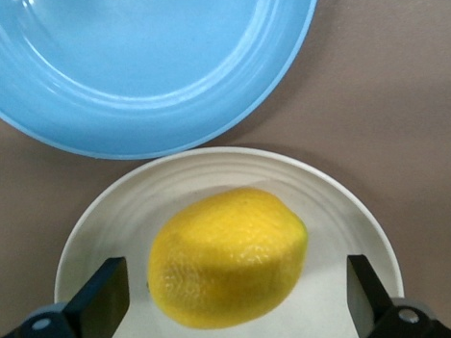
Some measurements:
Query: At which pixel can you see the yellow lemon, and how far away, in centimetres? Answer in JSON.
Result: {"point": [226, 258], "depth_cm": 17}
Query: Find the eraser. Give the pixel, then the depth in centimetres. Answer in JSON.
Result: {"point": null, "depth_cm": null}
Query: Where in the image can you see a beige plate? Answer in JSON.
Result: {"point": [338, 201]}
